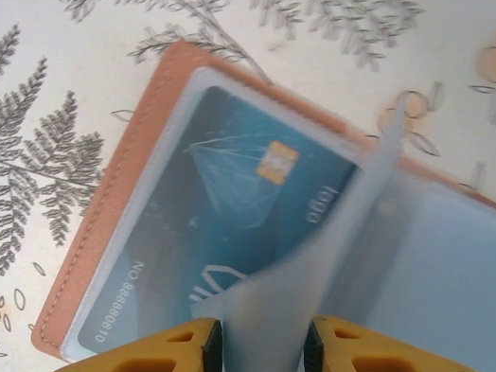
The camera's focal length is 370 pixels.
<question>The gripper should point straight at the card holder near (116, 202). How far must it move in each in-plane direction? Roughly is fine.</question>
<answer>Left 5cm, then up 2cm.</answer>
<question>Gripper pointing at the blue credit card near (233, 202) with under 4cm of offset from its axis? Answer yes or no.</question>
<answer>Yes.</answer>
<question>Estimate how much forward motion is left before the fingertips draw even with the card holder near (116, 202). Roughly is fine.</question>
<answer>4cm.</answer>
